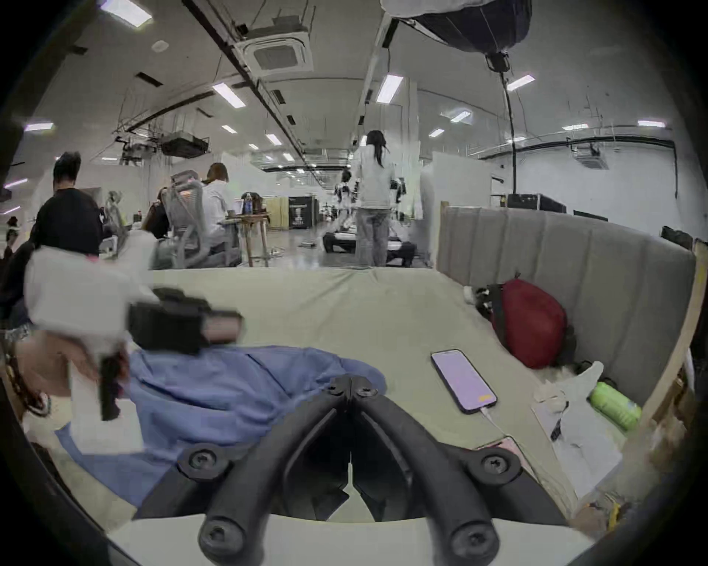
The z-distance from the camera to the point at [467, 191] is 2.65 metres.
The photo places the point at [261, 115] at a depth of 4.87 metres.
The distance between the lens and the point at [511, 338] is 0.40 metres.
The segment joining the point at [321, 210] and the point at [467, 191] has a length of 5.29 metres.
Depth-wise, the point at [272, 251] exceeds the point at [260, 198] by 1.54 metres.
